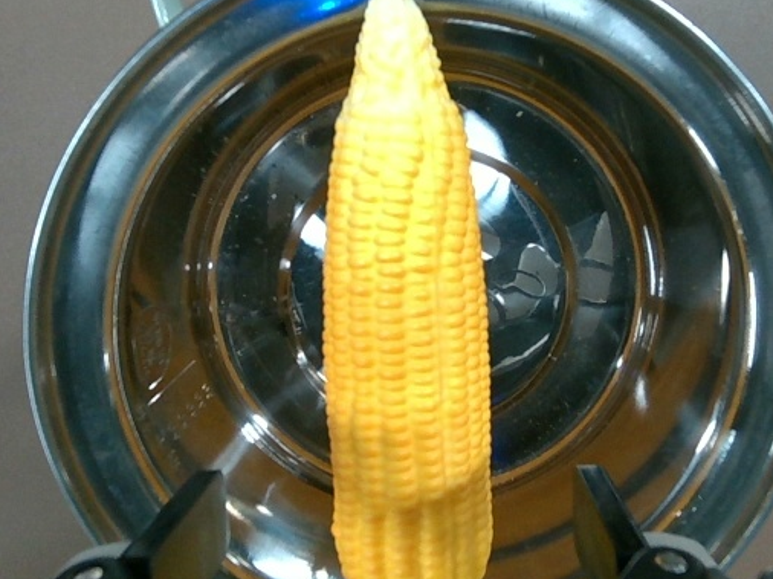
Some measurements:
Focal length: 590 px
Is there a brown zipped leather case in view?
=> nope
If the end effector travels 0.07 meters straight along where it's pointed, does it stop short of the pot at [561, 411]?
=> yep
